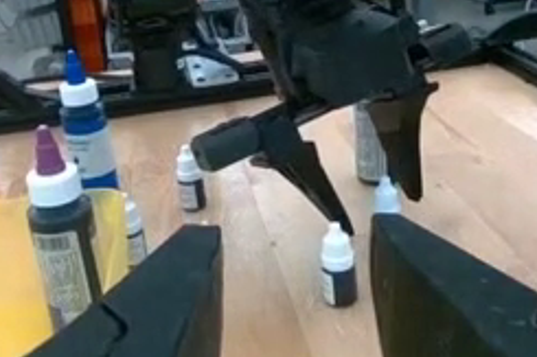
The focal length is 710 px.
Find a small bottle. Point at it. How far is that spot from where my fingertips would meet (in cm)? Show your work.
Where the fingertips would meet: pixel (298, 240), depth ≈ 10.9 cm
Small bottle: pixel (340, 259), depth ≈ 39.3 cm
Ahead = object depth - fingertip depth = 39.3 - 10.9 = 28.4 cm
Right of the fingertips ≈ 5.1 cm
Down from the fingertips ≈ 5.9 cm
Total distance = √(ahead² + right² + down²) = √(28.4² + 5.1² + 5.9²) = 29.5 cm
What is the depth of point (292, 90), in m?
0.414
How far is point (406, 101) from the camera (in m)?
0.424
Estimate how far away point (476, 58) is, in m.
0.784
